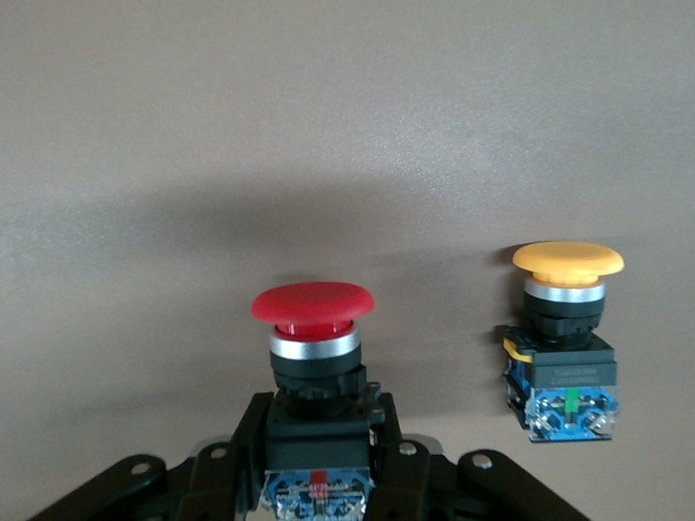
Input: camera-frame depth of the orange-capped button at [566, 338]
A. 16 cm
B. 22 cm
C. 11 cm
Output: A.
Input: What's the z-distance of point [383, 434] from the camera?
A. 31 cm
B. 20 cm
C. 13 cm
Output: C.
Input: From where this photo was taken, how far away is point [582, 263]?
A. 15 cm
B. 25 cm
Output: A.
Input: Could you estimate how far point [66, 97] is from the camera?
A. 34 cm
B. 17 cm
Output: B.
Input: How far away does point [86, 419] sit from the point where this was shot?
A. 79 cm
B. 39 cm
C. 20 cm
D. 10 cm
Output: C.
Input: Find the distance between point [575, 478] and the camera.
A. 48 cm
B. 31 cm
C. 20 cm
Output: C.
